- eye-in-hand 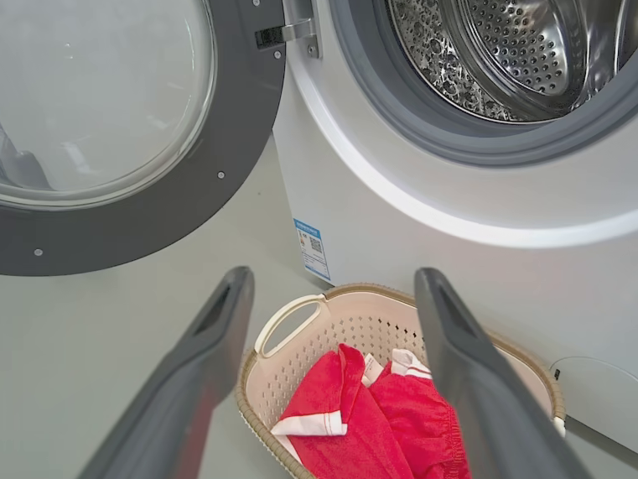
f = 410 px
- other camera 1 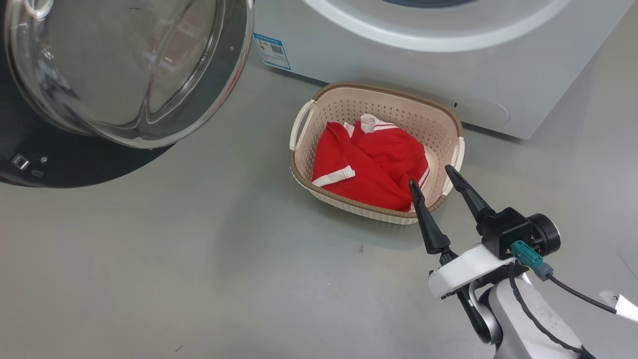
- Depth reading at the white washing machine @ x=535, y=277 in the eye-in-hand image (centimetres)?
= 39.8
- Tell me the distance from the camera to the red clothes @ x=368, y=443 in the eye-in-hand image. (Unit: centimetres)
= 39.3
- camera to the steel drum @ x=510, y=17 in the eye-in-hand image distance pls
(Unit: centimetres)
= 65.1
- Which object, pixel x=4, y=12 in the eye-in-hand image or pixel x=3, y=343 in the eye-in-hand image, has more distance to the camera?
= pixel x=3, y=343 in the eye-in-hand image
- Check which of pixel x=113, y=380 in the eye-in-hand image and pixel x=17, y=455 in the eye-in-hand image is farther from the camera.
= pixel x=113, y=380 in the eye-in-hand image
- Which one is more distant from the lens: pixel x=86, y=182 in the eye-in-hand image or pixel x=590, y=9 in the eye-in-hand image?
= pixel x=590, y=9 in the eye-in-hand image
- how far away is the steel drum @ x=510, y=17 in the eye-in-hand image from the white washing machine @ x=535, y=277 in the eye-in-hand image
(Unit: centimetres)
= 46.2
